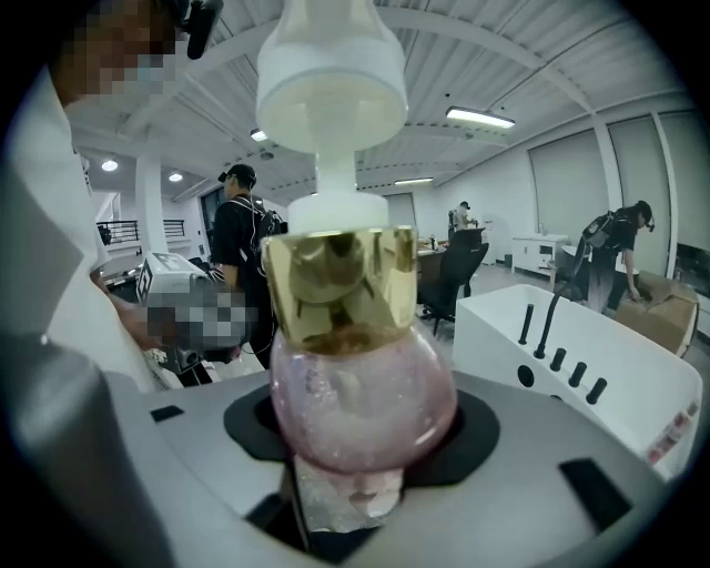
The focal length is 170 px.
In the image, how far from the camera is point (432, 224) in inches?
235.88

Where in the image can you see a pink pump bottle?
(362,394)

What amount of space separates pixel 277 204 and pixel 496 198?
244.47 inches

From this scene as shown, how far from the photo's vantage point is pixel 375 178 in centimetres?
446.3

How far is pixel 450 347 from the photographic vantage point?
4.671 ft

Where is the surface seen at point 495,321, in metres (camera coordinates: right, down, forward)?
(0.760, 0.208, 0.769)

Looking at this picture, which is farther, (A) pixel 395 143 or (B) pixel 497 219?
(B) pixel 497 219

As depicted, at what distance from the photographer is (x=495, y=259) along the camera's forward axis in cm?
356.3

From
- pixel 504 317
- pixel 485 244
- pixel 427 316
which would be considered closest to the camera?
pixel 504 317

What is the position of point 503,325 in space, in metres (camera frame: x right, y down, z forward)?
(0.766, 0.222, 0.712)

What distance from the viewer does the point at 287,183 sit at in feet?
12.79

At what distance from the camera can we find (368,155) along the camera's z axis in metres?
3.18

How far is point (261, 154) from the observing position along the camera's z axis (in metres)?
1.74

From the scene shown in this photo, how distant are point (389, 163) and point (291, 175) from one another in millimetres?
2474

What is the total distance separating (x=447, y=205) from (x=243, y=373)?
22.364ft

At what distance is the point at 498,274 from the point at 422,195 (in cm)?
390.1

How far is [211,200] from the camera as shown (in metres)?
5.99

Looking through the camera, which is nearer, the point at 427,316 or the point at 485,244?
the point at 485,244
